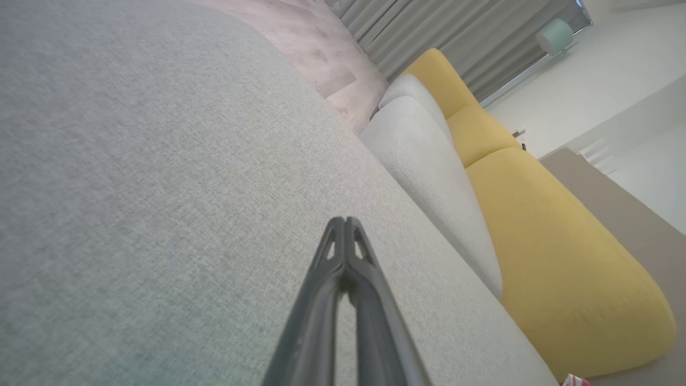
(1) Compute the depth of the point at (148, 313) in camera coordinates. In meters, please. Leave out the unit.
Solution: 0.11
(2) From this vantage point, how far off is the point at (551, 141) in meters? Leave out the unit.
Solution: 1.72
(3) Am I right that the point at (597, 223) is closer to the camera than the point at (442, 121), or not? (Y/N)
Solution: Y.
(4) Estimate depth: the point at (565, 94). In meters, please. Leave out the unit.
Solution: 2.02
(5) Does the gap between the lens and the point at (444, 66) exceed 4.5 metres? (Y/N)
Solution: N.
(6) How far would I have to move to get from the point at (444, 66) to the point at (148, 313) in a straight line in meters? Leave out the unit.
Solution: 3.06
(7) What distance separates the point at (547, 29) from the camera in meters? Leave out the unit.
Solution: 2.40
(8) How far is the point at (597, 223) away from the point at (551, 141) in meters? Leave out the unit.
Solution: 1.16
